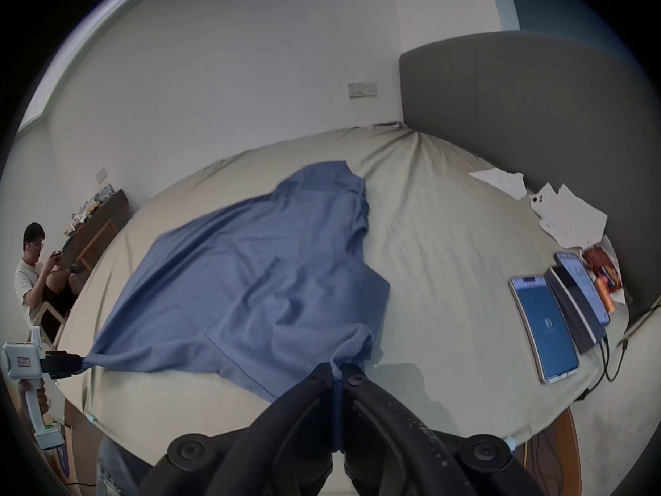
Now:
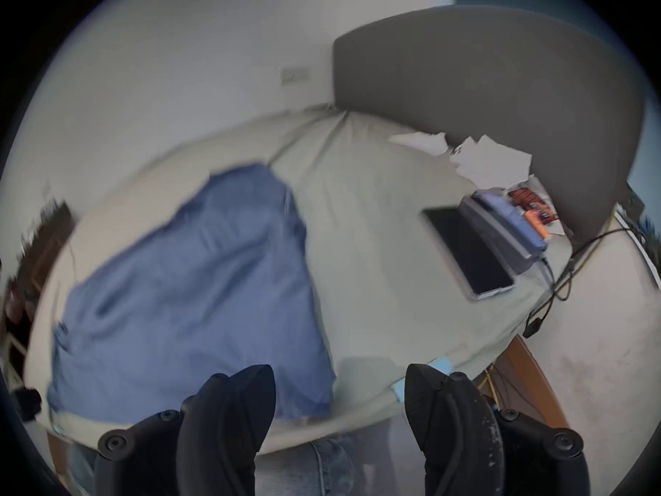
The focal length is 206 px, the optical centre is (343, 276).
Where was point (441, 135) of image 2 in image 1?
[519, 176]
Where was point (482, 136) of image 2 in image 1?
[561, 185]
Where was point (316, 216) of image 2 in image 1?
[413, 277]
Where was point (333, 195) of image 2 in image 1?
[428, 251]
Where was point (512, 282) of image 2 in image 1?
[577, 365]
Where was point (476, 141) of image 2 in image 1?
[556, 190]
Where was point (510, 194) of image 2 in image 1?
[585, 256]
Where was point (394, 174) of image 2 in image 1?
[483, 228]
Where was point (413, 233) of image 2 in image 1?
[504, 308]
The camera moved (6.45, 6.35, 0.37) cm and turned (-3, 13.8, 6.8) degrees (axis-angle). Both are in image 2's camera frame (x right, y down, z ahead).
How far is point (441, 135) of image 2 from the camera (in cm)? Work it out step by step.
Match in image 1: (519, 176)
Lens distortion: too large to triangulate
Estimated depth: about 48.9 cm
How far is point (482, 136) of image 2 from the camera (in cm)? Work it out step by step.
Match in image 1: (561, 185)
Lens distortion: too large to triangulate
Estimated depth: about 36.8 cm
